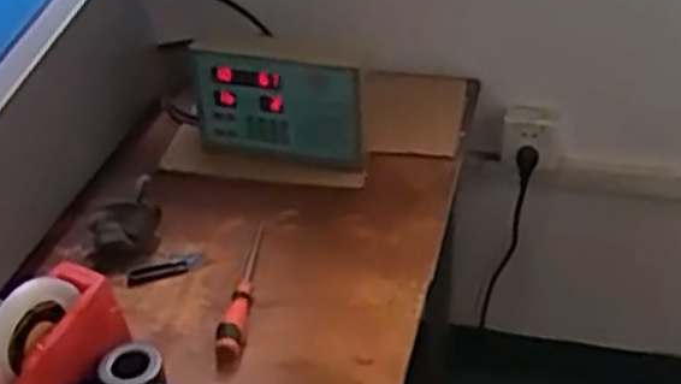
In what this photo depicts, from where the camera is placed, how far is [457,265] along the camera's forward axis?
5.139ft

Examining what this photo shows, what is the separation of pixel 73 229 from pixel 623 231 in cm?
87.7

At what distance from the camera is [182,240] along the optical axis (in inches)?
42.52

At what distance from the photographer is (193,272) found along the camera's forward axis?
1023 millimetres

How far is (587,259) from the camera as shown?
1554mm

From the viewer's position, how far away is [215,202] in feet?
3.70

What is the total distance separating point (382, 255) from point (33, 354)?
39.3 centimetres

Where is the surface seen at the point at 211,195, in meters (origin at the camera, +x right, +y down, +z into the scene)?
(-0.162, 0.005, 1.138)

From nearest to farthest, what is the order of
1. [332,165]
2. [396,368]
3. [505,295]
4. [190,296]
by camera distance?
[396,368], [190,296], [332,165], [505,295]

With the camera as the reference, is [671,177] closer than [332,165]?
No

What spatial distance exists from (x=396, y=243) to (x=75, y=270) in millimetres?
358

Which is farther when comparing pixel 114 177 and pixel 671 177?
pixel 671 177

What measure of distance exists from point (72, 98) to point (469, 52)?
0.58 m

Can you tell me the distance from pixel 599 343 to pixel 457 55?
0.64 metres

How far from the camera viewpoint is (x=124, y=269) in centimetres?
103.1

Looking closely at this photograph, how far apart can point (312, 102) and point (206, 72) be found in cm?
14.1

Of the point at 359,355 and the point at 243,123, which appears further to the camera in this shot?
the point at 243,123

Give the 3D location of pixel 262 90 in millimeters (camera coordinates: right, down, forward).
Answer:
(-95, -124, 1118)

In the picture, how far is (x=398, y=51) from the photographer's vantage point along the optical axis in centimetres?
140.6

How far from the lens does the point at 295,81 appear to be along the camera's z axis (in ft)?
3.62

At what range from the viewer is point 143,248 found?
3.447 ft

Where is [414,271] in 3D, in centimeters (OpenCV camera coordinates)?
(8.1, 8.7, 99.5)

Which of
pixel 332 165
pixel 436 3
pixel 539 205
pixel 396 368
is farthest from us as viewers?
pixel 539 205
